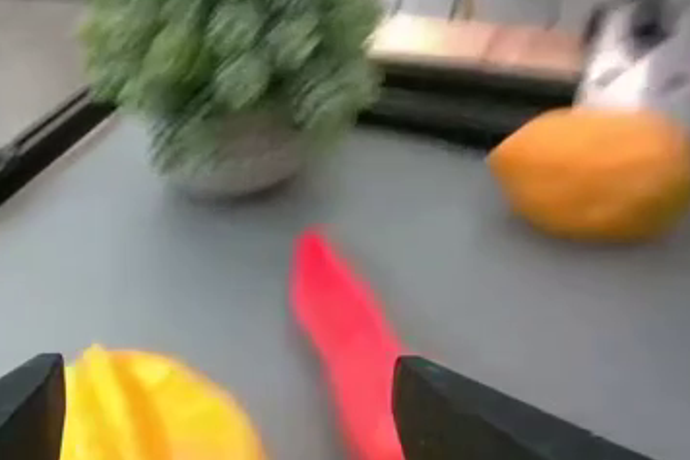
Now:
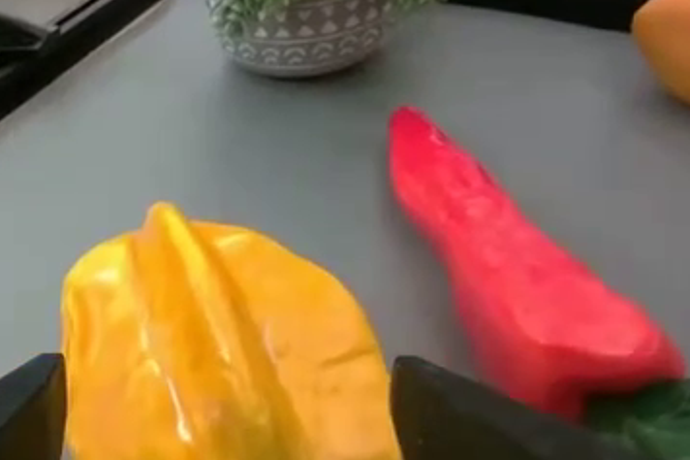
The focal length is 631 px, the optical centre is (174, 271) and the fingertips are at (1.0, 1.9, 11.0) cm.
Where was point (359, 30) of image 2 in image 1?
[274, 161]
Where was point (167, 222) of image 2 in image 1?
[97, 366]
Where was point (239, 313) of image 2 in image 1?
[149, 448]
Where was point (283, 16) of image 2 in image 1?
[208, 153]
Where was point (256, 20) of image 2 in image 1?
[184, 158]
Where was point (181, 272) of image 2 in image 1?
[106, 415]
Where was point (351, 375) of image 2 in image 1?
out of view
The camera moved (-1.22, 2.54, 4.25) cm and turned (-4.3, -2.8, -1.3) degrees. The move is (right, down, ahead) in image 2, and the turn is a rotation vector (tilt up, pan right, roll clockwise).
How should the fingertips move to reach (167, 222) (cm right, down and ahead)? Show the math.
Match in image 1: (97, 366)
Lens distortion: small
Corrected for the turn = (97, 366) rotated by (4.3, 2.8, 1.3) degrees = (127, 316)
Shift in y = 316 - 222 = 94 px
Pixels from centre = 316 - 271 = 45 px
Depth = (focal length * move down - pixels from centre * move ahead) / shift = (631 * 2.54 - 45 * 4.25) / 94 = (1602.74 - 191.25) / 94 = 1411.49 / 94 = 15.0 cm
Right of the camera = (x - centre x) * depth / focal length = (167 - 174) * 15.0 / 631 = -0.2 cm
Down from the camera = (y - centre y) * depth / focal length = (222 - 271) * 15.0 / 631 = -1.2 cm
From the fingertips = (right, down, depth) - fingertips = (-0.2, -1.2, 15.0) - (1.0, 1.9, 11.0) = (-1.2, -3.1, 4.0) cm
Would the fingertips close on that exact spot? no
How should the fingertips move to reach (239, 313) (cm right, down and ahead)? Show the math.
Match in image 1: (149, 448)
Lens distortion: small
Corrected for the turn = (149, 448) rotated by (4.3, 2.8, 1.3) degrees = (177, 397)
Shift in y = 397 - 313 = 84 px
Pixels from centre = 397 - 271 = 126 px
Depth = (focal length * move down - pixels from centre * move ahead) / shift = (631 * 2.54 - 126 * 4.25) / 84 = (1602.74 - 535.5) / 84 = 1067.24 / 84 = 12.7 cm
Right of the camera = (x - centre x) * depth / focal length = (239 - 174) * 12.7 / 631 = 1.3 cm
Down from the camera = (y - centre y) * depth / focal length = (313 - 271) * 12.7 / 631 = 0.8 cm
From the fingertips = (right, down, depth) - fingertips = (1.3, 0.8, 12.7) - (1.0, 1.9, 11.0) = (0.3, -1.1, 1.7) cm
Would the fingertips close on that exact spot? no
